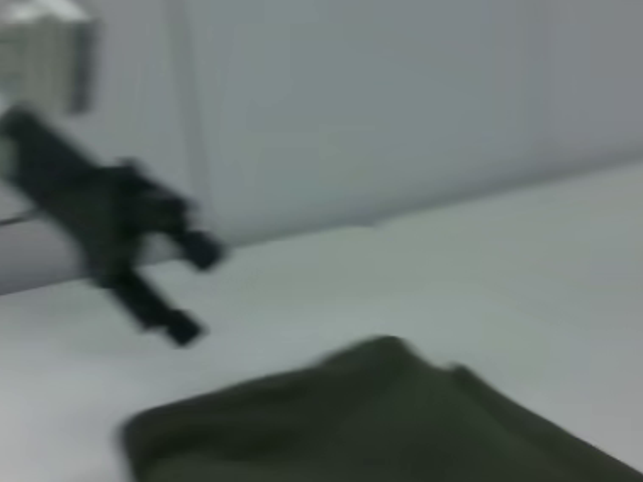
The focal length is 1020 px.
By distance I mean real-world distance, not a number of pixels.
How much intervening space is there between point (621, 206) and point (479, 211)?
0.130m

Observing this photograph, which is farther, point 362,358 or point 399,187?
point 399,187

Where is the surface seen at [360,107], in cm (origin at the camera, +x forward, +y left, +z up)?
(104.0, -4.0, 13.5)

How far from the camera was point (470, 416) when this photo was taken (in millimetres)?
613

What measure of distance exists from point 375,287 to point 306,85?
0.256 metres

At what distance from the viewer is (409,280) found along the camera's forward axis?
0.854 metres

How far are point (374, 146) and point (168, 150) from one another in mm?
224

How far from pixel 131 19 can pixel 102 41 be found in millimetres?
33

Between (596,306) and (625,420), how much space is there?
17.3 centimetres

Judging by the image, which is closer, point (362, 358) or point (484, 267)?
point (362, 358)

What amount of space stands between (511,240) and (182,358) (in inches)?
13.23

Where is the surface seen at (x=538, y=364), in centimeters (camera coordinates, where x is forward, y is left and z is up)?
(68.3, -14.1, -8.0)

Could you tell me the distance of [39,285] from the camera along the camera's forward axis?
3.097ft

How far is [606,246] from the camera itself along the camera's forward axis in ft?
2.890

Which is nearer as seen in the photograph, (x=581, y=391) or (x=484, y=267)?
(x=581, y=391)

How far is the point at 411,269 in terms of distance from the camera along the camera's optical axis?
0.879 m

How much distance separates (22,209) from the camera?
92.0cm

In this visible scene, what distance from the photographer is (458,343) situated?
0.727 metres

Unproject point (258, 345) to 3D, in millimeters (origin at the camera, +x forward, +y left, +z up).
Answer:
(757, 46, -77)

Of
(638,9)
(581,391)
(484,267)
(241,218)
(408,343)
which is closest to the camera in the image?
(581,391)

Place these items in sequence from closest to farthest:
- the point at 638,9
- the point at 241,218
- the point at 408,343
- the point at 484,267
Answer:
the point at 408,343 → the point at 484,267 → the point at 241,218 → the point at 638,9

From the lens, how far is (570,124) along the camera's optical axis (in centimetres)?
117.3

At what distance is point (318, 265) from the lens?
35.69 inches
